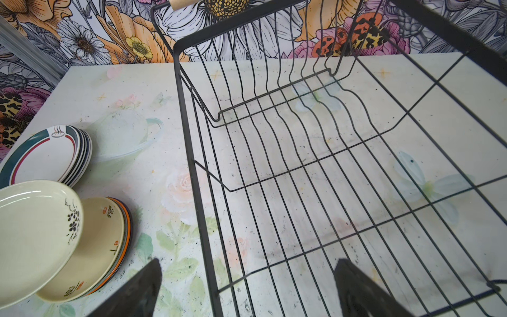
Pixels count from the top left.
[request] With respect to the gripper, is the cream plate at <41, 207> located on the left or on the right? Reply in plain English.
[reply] Relative to my fingers, the cream plate at <41, 207> is on my left.
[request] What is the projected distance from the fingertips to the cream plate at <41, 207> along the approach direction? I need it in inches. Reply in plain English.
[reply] Looking down the gripper's axis, the fingertips are behind the cream plate at <41, 207> by 5.9 in.
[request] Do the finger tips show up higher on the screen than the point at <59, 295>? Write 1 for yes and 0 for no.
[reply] 1.
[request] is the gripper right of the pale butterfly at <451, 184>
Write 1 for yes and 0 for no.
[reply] 0
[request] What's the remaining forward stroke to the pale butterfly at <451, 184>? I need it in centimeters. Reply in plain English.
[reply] Along where the gripper points, the separation between its tips and the pale butterfly at <451, 184> is 16.6 cm.
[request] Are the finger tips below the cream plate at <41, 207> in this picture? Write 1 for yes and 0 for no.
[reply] 1.
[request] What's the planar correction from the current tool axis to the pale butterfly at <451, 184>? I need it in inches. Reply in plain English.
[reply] The in-plane displacement from the gripper axis to the pale butterfly at <451, 184> amounts to 12.3 in to the right and 2.1 in down.
